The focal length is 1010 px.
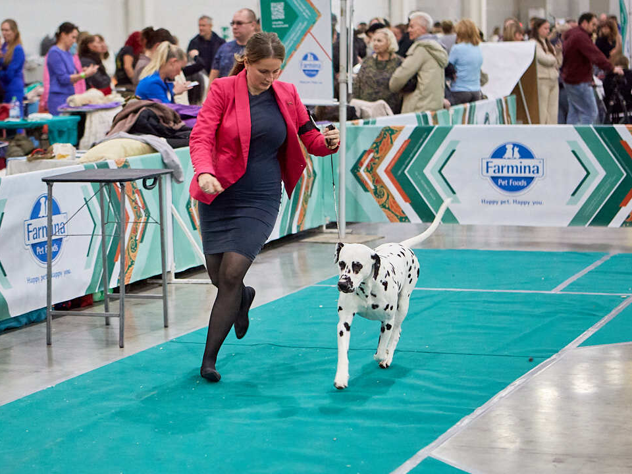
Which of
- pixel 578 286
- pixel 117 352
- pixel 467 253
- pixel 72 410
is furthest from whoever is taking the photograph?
pixel 467 253

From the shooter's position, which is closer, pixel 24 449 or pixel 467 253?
pixel 24 449

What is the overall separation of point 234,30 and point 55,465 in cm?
666

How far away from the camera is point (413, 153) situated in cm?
941

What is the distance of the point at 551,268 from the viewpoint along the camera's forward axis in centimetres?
804

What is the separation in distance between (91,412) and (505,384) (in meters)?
1.97

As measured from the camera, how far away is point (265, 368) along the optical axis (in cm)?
533

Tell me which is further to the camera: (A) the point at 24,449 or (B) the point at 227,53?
(B) the point at 227,53

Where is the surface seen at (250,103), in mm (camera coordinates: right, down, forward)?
(-323, -657, 4996)

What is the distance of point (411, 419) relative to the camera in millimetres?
4413

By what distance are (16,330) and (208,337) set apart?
1926 millimetres

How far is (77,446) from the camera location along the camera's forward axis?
4.15 meters

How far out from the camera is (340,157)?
9114 mm

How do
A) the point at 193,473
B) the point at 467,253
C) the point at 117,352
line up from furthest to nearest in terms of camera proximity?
the point at 467,253 → the point at 117,352 → the point at 193,473

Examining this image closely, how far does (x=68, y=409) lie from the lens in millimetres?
4687

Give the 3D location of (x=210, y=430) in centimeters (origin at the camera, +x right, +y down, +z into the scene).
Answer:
(-45, 82, 431)

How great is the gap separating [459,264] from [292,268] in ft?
4.46

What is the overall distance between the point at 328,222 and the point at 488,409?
5631 mm

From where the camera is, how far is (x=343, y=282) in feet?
14.9

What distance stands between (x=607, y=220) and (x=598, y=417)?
15.3 feet

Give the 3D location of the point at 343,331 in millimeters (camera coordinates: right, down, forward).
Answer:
(129, 447, 4803)

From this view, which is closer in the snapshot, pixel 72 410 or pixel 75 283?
pixel 72 410

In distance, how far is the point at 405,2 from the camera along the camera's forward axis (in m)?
30.0
